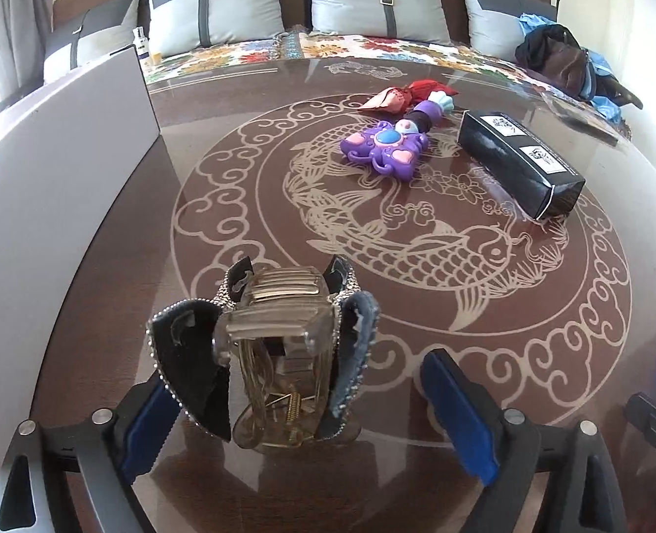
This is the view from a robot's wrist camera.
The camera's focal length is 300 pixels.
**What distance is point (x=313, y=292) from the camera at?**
0.092 meters

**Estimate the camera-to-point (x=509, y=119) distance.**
0.204 meters

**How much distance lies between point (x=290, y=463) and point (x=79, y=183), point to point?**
0.199 meters

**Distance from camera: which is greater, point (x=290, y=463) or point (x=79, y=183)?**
point (x=79, y=183)

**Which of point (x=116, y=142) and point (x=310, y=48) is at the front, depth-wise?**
point (x=116, y=142)

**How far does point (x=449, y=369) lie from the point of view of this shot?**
0.095 meters

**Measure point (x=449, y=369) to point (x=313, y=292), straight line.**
0.054 meters

